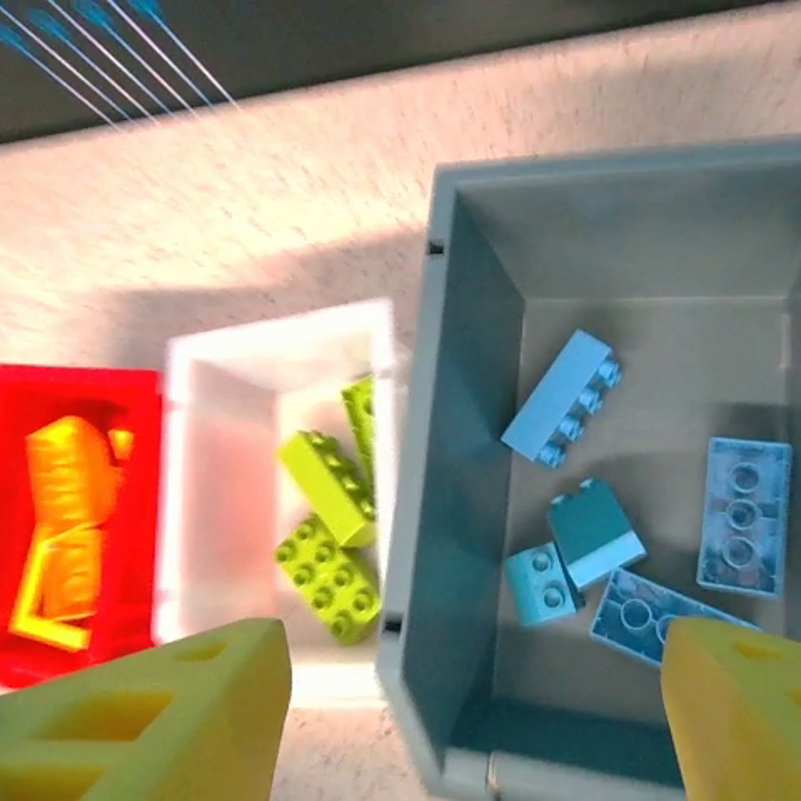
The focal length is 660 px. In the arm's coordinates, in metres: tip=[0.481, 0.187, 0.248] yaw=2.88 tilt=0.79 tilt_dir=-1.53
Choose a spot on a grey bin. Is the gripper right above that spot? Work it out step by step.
Grey bin: pixel (453, 468)
Where the gripper would land: (613, 613)
Gap right in the image ≈ -0.050 m
Gap up in the image ≈ 0.056 m
Image right, in the arm's axes = (cos(yaw), sin(yaw)) = (cos(2.88), sin(2.88)) = (-0.966, 0.259)
Image up, in the arm's axes = (-sin(yaw), cos(yaw)) = (-0.259, -0.966)
Move = gap right × image right + gap up × image up = -0.050 × (-0.966, 0.259) + 0.056 × (-0.259, -0.966) = (0.034, -0.067) m
Target = tip + move = (0.481, 0.187) + (0.034, -0.067) = (0.515, 0.120) m
Distance to move = √(0.034² + (-0.067)²) = 0.075 m
Lined up (within 0.02 m)? 0.075 ≥ 0.02, so no
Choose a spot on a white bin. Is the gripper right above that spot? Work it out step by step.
White bin: pixel (202, 499)
Where the gripper would land: (613, 613)
Gap right in the image ≈ -0.187 m
Gap up in the image ≈ 0.054 m
Image right, in the arm's axes = (cos(yaw), sin(yaw)) = (cos(2.88), sin(2.88)) = (-0.966, 0.259)
Image up, in the arm's axes = (-sin(yaw), cos(yaw)) = (-0.259, -0.966)
Move = gap right × image right + gap up × image up = -0.187 × (-0.966, 0.259) + 0.054 × (-0.259, -0.966) = (0.167, -0.101) m
Target = tip + move = (0.481, 0.187) + (0.167, -0.101) = (0.648, 0.086) m
Distance to move = √(0.167² + (-0.101)²) = 0.195 m
Lined up (within 0.02 m)? 0.195 ≥ 0.02, so no
